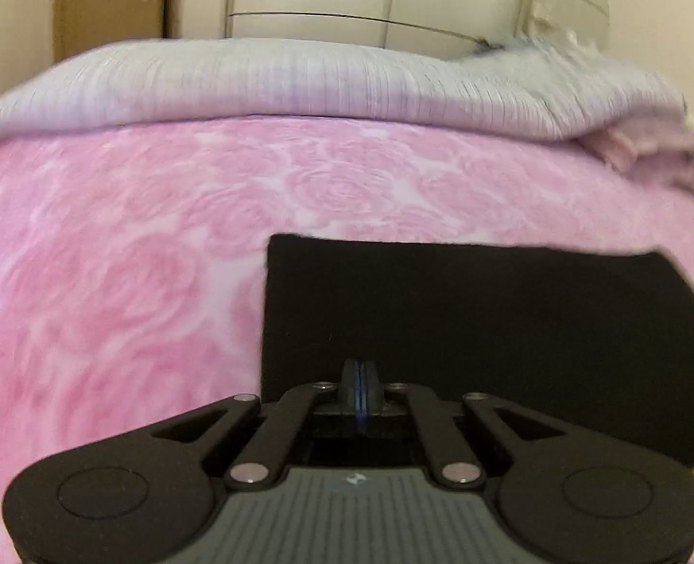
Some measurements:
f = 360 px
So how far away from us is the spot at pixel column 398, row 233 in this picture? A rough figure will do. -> 34 cm
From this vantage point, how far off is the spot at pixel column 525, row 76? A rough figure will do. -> 81 cm
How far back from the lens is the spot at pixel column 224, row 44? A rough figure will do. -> 69 cm
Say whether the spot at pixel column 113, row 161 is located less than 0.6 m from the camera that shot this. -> Yes
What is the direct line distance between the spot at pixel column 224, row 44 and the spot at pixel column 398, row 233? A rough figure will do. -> 71 cm
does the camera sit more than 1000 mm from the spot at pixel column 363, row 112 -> No
